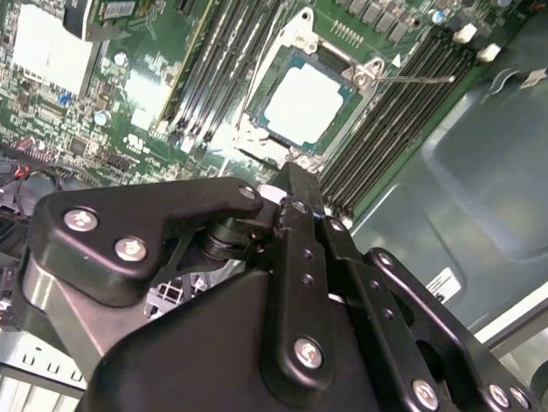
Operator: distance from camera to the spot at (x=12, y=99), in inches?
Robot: 9.6
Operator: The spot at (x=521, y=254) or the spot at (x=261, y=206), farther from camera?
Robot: spot at (x=521, y=254)
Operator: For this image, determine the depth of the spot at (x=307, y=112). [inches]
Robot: 9.4
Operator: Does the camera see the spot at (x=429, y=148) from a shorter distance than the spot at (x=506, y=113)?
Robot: no
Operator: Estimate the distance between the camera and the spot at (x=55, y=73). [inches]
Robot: 9.0
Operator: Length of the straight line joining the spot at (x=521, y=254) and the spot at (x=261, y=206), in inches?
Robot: 4.6
